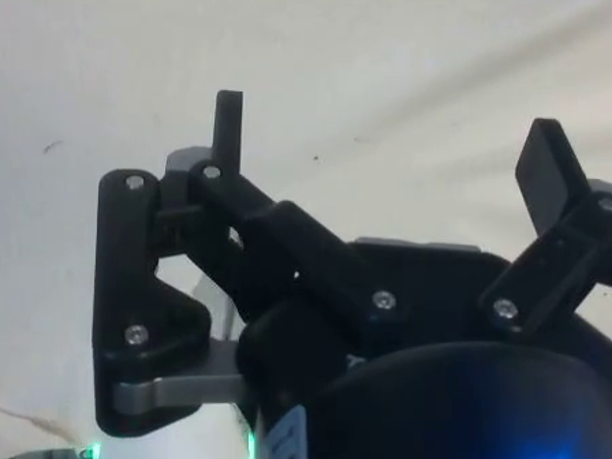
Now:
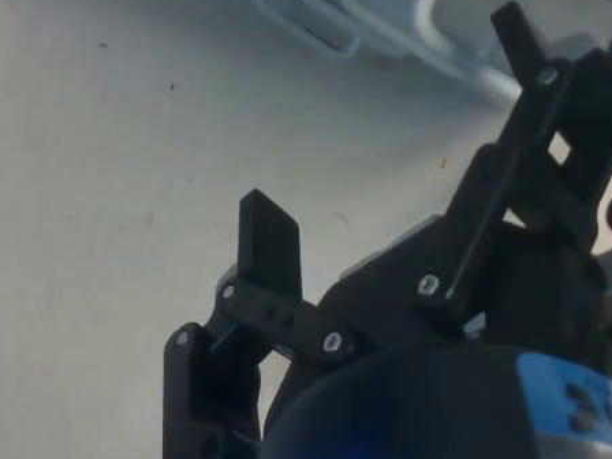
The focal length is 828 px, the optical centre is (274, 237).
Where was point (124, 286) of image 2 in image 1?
[293, 4]
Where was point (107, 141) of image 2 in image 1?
out of view
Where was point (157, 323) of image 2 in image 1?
[316, 44]
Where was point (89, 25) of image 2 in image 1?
out of view
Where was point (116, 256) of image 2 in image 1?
out of view
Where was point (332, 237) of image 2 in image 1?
out of view
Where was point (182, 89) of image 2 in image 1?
out of view
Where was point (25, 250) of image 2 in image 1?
out of view
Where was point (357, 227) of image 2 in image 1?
out of view
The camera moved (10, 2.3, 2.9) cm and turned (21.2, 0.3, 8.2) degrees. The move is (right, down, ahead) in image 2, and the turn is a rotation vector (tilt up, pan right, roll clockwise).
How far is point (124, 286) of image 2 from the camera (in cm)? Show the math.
Same point in image 1: (293, 4)
Lens distortion: small
With the camera's turn undone = (293, 4) rotated by (-21.2, -0.3, -8.2) degrees = (277, 315)
Shift in x = 277 − 124 = 153 px
Pixels from centre = 277 − 274 = 3 px
Depth = (focal length × move right − pixels from centre × move ahead) / shift = (828 × 10 − 3 × 2.9) / 153 = (8280 − 8.7) / 153 = 8271.3 / 153 = 54.1 cm
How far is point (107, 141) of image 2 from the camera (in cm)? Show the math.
Same point in image 1: out of view, so can't triangulate
Depth by eye ≈ 51.3 cm
